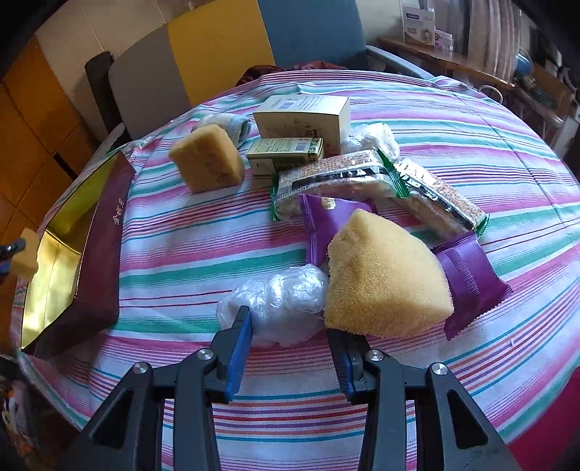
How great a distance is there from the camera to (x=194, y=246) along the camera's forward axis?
0.626ft

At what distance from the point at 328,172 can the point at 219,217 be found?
0.108m

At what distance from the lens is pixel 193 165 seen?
0.189 metres

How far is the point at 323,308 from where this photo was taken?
4.15 inches

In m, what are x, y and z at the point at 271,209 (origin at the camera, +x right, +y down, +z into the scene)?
(-0.014, -0.036, 0.180)

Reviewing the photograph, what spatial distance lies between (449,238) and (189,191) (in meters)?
0.263

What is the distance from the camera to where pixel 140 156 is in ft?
1.075

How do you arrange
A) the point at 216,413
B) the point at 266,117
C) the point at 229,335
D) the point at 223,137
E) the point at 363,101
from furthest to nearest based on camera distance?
the point at 363,101 > the point at 266,117 > the point at 223,137 > the point at 216,413 > the point at 229,335

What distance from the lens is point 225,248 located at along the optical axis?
0.183 m

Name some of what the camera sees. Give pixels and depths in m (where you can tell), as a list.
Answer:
- large yellow sponge (384, 279): 0.085 m
- held sponge (29, 250)
- small green box (286, 152): 0.189 m
- striped tablecloth (189, 261): 0.183 m
- cream carton (305, 116): 0.192 m

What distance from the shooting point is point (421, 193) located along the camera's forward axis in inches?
6.02

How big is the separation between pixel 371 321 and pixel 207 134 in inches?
7.42

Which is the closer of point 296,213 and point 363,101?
point 296,213

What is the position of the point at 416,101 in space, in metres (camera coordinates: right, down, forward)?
(0.219, -0.262, 0.268)

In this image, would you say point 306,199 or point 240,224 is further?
point 240,224

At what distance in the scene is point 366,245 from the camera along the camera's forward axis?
97 mm

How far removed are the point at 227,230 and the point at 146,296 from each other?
0.098 meters

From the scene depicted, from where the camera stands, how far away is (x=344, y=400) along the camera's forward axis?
0.111 m
